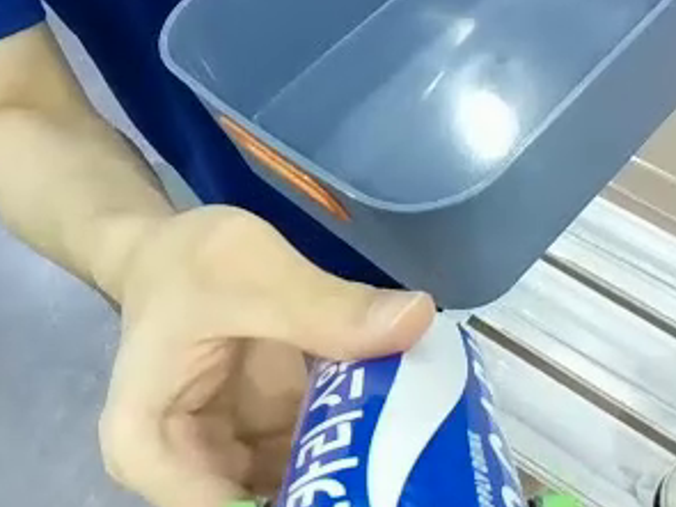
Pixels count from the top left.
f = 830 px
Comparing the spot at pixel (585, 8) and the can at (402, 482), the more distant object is the spot at pixel (585, 8).
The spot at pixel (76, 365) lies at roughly one thousand eight hundred fifty-five millimetres from the camera.
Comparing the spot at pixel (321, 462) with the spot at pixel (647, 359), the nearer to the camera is the spot at pixel (321, 462).
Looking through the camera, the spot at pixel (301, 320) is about two hundred one millimetres away.
